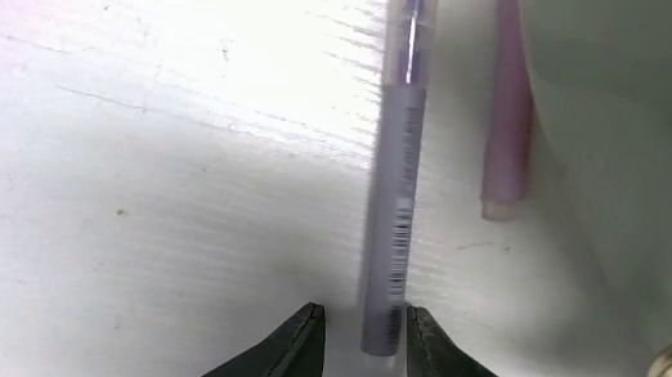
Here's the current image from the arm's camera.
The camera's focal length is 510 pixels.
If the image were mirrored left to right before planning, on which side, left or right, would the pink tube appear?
Left.
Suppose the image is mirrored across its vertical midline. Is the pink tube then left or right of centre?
Left.
